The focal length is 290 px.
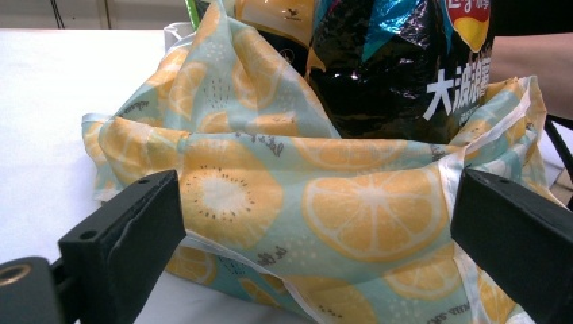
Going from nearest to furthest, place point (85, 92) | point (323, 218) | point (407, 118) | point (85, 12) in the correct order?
1. point (323, 218)
2. point (407, 118)
3. point (85, 92)
4. point (85, 12)

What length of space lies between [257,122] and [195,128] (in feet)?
0.103

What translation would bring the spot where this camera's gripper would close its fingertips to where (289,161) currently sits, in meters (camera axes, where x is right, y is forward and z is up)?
(-0.008, 0.008, 0.008)

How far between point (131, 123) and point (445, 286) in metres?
0.133

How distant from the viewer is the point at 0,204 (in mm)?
174

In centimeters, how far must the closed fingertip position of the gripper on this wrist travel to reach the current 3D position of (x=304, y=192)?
0.7

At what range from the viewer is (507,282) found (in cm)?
7.1

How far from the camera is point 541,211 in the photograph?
0.066 meters

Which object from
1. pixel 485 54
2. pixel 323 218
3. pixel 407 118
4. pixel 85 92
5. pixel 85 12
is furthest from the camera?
pixel 85 12

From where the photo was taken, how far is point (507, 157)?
13.6cm

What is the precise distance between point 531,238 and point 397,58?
8.7 centimetres

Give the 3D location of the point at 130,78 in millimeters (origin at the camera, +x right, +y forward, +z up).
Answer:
(-171, 318, 91)

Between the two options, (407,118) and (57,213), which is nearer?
(407,118)

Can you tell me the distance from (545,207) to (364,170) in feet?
0.197

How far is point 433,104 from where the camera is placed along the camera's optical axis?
0.442 feet

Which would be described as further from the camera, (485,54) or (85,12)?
(85,12)

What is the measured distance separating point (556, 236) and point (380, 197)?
49mm

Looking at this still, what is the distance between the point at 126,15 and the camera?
1.316 m

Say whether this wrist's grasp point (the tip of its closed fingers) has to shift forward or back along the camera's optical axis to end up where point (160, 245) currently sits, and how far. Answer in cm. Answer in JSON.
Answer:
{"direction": "back", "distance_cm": 3.8}

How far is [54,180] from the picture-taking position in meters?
0.195

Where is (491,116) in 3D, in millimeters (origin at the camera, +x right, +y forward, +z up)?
(103, 147, 23)

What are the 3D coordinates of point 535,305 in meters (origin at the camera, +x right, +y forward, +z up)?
(0.055, 0.064, -0.032)

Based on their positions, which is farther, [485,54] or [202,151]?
[485,54]

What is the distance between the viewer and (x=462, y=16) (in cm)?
13.8

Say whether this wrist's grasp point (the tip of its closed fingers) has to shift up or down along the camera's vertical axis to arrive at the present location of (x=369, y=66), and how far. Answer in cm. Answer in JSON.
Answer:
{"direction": "up", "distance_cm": 5.0}

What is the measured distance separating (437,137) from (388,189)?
58 millimetres

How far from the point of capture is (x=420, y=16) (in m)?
0.120
